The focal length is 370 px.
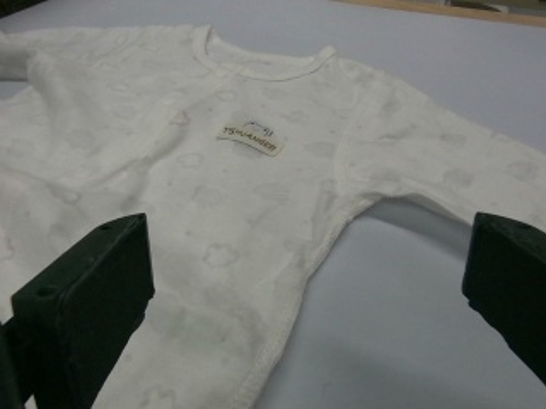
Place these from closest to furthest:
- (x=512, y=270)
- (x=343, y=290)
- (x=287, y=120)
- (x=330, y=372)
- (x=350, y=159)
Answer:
(x=512, y=270)
(x=330, y=372)
(x=343, y=290)
(x=350, y=159)
(x=287, y=120)

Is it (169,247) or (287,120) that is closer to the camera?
(169,247)

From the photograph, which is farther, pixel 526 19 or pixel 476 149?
pixel 526 19

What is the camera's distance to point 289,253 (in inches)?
6.42

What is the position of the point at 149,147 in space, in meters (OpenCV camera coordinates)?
(-0.072, -0.033, 0.215)

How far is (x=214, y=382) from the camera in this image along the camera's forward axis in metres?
0.125

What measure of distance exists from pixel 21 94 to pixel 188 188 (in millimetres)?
172

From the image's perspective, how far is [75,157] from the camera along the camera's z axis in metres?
0.210

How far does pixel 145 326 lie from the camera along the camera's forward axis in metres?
0.139

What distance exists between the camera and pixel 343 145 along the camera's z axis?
0.214 metres

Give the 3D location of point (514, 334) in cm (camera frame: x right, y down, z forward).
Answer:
(5.2, 2.8, 7.9)

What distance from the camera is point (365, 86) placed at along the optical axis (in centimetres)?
25.5

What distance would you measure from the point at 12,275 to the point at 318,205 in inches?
5.49

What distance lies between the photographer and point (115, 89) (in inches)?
10.52

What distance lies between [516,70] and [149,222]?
281mm

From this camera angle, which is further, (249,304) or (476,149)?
(476,149)

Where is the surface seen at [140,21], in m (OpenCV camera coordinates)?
(-0.132, -0.183, 0.369)

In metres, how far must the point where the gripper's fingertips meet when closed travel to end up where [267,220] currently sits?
0.066

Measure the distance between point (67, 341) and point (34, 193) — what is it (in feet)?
0.429

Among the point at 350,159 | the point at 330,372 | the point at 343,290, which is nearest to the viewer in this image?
the point at 330,372

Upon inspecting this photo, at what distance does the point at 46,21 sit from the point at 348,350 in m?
0.431

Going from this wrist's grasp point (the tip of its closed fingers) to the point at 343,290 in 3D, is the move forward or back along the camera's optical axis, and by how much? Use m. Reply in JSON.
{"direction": "forward", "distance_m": 0.039}

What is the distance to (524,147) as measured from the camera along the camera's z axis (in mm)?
210

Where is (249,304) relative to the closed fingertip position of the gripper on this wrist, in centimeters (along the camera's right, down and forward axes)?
(-1.9, 3.1, 3.3)

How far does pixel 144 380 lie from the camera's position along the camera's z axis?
0.416 ft

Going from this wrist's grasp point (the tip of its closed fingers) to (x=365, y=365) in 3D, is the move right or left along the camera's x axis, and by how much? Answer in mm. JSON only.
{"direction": "right", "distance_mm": 23}

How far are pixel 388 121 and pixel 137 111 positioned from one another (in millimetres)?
162
